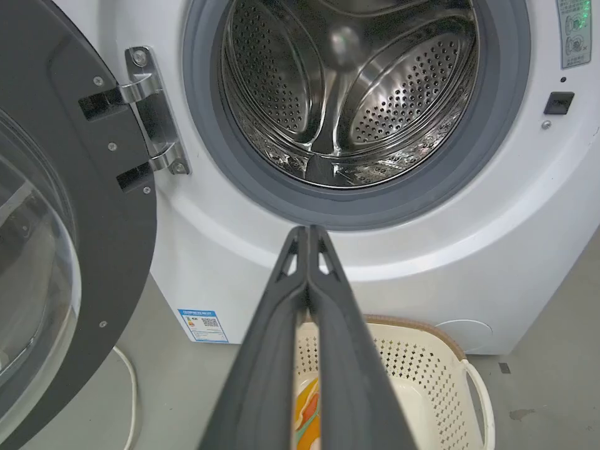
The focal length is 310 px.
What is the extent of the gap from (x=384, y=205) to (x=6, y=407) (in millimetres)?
432

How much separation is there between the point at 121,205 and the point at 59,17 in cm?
17.2

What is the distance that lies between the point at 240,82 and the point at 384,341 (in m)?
0.457

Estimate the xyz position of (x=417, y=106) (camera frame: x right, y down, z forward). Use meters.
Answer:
(0.154, -0.155, 0.399)

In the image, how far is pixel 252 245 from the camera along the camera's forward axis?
0.473 meters

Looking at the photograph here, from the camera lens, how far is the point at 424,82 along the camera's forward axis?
38.2cm

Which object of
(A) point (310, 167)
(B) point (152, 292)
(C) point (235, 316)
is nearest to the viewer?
(A) point (310, 167)

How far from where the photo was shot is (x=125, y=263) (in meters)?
0.365

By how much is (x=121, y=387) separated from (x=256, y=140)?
565 millimetres

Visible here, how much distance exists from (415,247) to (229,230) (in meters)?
0.273

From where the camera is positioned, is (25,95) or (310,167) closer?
(25,95)

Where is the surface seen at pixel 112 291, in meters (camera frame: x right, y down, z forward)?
(-0.216, 0.077, 0.361)

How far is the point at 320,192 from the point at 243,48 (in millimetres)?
215

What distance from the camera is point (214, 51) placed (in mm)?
327

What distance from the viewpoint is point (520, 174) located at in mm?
344

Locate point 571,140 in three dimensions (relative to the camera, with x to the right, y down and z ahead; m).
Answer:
(0.291, -0.092, 0.309)

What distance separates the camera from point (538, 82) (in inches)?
11.40

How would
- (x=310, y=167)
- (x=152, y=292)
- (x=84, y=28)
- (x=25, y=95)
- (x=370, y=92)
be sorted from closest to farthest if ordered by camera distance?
(x=25, y=95) < (x=84, y=28) < (x=370, y=92) < (x=310, y=167) < (x=152, y=292)

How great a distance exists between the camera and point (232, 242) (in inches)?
18.39

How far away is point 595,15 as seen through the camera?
248 millimetres

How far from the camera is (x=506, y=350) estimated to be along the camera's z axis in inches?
21.01

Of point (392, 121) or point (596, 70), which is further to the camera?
point (392, 121)

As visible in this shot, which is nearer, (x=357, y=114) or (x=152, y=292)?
(x=357, y=114)
